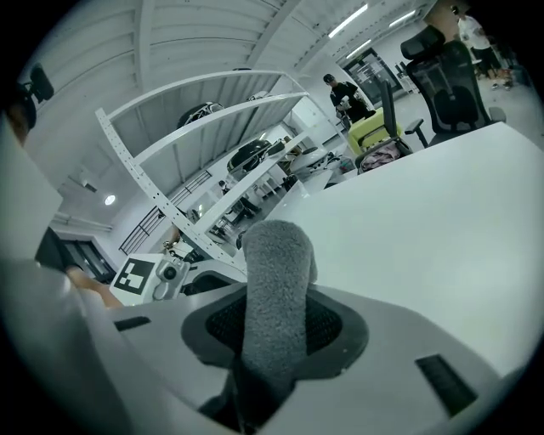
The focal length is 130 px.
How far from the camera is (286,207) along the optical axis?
112.8 cm

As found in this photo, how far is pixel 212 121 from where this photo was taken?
0.58 metres

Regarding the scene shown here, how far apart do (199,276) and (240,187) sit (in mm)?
508

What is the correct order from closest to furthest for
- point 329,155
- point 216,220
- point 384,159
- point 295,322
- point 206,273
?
point 295,322, point 206,273, point 216,220, point 384,159, point 329,155

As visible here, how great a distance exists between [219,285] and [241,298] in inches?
4.64

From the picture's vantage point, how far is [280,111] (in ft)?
4.20

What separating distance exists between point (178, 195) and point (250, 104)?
6.46 meters

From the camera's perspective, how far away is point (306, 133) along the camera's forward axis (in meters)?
0.96

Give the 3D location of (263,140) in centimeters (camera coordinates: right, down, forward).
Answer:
(-8.2, -59.7, 89.5)

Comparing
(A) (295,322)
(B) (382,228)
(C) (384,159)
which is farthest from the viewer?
(C) (384,159)

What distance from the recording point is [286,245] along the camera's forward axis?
0.07 m

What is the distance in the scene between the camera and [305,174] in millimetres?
1256

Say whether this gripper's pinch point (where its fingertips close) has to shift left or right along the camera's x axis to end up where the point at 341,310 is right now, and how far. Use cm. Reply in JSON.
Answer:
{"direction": "right", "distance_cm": 4.3}

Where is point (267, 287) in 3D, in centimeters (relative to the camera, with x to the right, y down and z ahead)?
(-0.3, 3.7, 6.4)

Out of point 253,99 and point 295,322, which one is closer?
point 295,322

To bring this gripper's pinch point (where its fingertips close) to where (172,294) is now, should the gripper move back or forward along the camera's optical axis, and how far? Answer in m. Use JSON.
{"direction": "forward", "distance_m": 0.021}

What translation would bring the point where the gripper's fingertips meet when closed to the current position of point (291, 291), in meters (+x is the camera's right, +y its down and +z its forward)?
(0.016, -0.013, -0.043)

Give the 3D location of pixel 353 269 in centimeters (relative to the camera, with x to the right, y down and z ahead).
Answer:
(13.9, 9.0, 19.5)

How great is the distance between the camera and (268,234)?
79 mm

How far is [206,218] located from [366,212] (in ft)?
1.81

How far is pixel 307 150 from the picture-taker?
1.23 metres

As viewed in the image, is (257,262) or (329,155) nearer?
(257,262)

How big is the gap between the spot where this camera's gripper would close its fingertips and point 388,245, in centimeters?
21.0

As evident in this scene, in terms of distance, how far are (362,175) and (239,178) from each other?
0.88 metres

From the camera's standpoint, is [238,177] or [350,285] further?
[238,177]

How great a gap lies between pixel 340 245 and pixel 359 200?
150 millimetres

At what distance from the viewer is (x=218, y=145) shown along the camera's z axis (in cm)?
97.1
